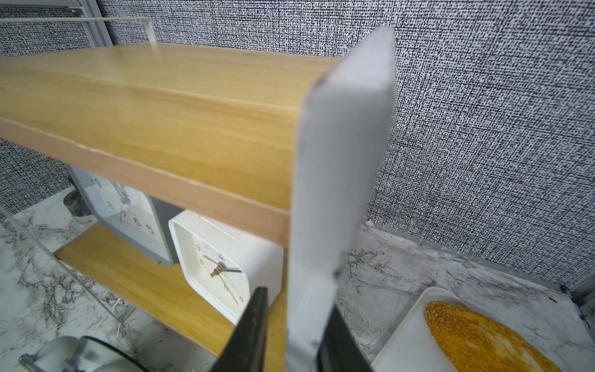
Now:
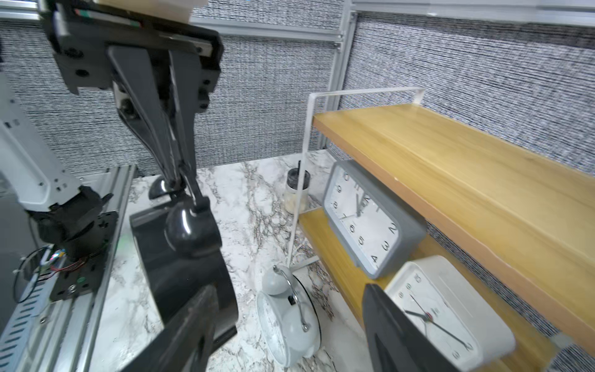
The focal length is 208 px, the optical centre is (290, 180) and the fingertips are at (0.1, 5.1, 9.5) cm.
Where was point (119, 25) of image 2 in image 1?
out of view
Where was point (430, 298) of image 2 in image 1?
[209, 245]
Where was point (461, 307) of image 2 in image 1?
[222, 234]
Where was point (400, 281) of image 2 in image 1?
[188, 247]
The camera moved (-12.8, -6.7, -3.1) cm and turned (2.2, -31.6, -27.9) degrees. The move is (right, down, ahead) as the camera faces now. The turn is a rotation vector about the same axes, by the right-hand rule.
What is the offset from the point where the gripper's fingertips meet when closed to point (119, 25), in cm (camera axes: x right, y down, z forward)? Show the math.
Same point in image 1: out of view, so can't triangulate
Depth ~ 12.4 cm
Right of the camera ~ -10.2 cm
Down from the camera ~ -8.6 cm
Offset = (right, down, depth) - fingertips = (-10.2, -8.6, 12.4) - (0.1, 5.1, 9.5) = (-10.3, -13.7, 2.9) cm
Is that point where the fingertips would close? no
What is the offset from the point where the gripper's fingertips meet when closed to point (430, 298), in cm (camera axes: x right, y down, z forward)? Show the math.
Same point in image 1: (209, 245)
Lens distortion: small
Without the rotation = (209, 245) rotated by (-2.2, 31.6, 27.9) degrees = (302, 232)
Shift in x = 302 - 430 = -128 px
Pixels from centre = 302 - 290 = 12 px
Depth = (focal length * move right - pixels from centre * move ahead) / shift = (208 * (-12.8) - 12 * (-3.1)) / (-128) = (-2662.4 - (-37.2)) / (-128) = -2625.2 / (-128) = 20.5 cm
Right of the camera ~ 13.9 cm
Down from the camera ~ 10.9 cm
Offset = (right, down, depth) - fingertips = (13.9, 10.9, 20.5) - (0.1, 5.1, 9.5) = (13.8, 5.8, 11.0) cm
Is that point where the fingertips would close? no
